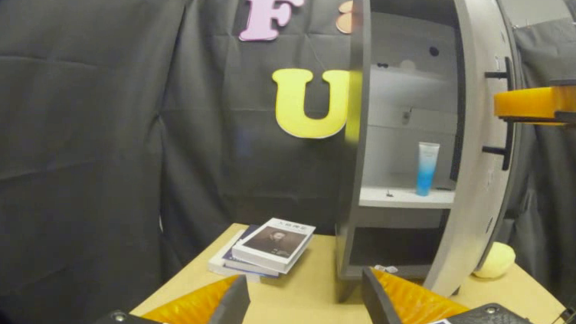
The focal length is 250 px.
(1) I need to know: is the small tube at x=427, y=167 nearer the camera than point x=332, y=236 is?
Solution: yes
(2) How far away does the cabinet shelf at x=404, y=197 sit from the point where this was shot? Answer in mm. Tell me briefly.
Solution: From the lens, the cabinet shelf at x=404, y=197 is about 506 millimeters away.
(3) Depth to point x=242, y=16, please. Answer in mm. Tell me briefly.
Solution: Point x=242, y=16 lies at roughly 980 millimeters from the camera.
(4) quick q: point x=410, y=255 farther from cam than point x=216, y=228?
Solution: no
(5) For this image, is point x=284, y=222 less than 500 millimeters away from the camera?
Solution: no
